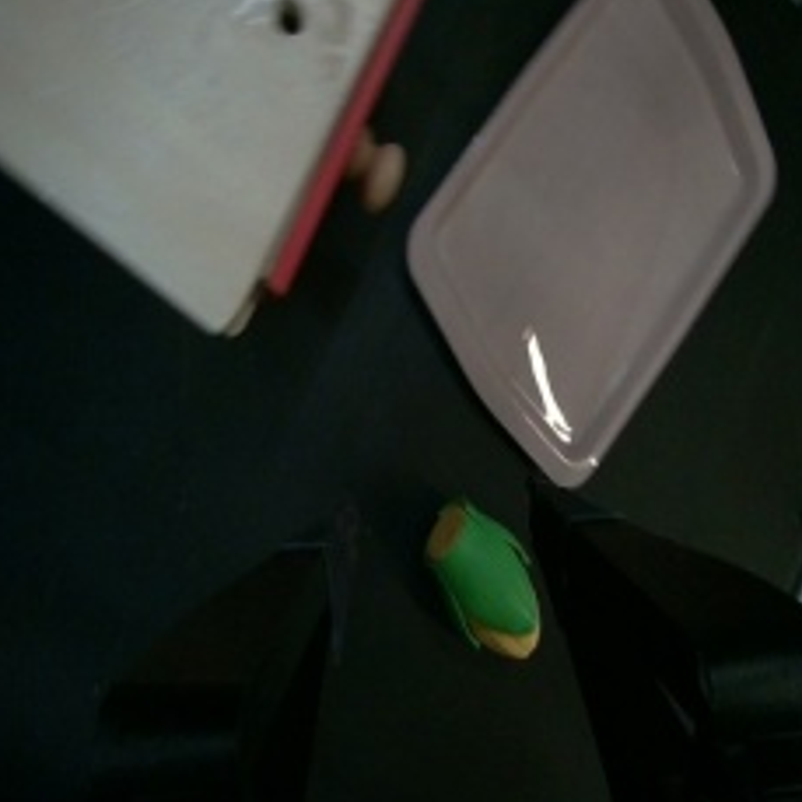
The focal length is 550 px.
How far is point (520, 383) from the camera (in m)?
0.294
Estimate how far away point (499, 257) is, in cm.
28.6
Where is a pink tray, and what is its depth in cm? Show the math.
Position in the image: (618, 225)
Opposite edges: (479, 133), (711, 290)
Span in pixels = √((711 − 479)² + (290 − 133)²) = 280 px
Actual span ≈ 16.0 cm
Depth = focal length × actual span ÷ span in pixels = 550 × 16.0 ÷ 280 = 31.4 cm
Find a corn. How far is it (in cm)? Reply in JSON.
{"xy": [481, 583], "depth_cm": 27.1}
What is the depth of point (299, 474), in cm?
27.0
